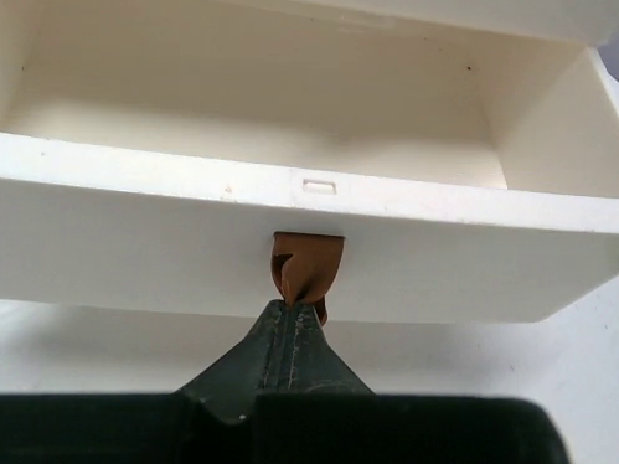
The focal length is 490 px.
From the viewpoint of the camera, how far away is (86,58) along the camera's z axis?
0.729 ft

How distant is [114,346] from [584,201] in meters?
0.218

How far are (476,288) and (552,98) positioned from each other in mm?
99

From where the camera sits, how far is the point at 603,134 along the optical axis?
0.615 feet

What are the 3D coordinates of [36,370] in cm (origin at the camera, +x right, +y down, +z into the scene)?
(-13.2, 6.7, 23.0)

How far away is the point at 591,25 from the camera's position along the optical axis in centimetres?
19.1

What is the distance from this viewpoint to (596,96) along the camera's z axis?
0.633 ft

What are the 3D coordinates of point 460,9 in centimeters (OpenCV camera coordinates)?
(5.5, -8.1, 18.0)

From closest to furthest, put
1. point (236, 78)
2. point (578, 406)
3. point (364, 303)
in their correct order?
point (364, 303) < point (236, 78) < point (578, 406)

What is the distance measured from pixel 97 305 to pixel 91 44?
0.124 metres

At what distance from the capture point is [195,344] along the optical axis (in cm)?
25.4

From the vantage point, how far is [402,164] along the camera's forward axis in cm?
23.5

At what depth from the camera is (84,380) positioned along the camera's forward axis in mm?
233

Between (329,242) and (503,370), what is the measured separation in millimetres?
195

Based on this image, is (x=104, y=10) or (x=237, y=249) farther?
(x=104, y=10)

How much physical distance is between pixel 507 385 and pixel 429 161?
142 mm

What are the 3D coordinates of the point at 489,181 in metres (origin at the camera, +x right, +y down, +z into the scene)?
(0.088, -0.024, 0.240)

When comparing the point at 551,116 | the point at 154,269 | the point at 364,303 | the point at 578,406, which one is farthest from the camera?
the point at 578,406

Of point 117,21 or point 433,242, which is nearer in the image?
point 433,242

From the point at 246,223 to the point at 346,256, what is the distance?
0.117ft

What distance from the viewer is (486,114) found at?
259 mm

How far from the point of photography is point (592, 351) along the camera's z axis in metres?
0.303
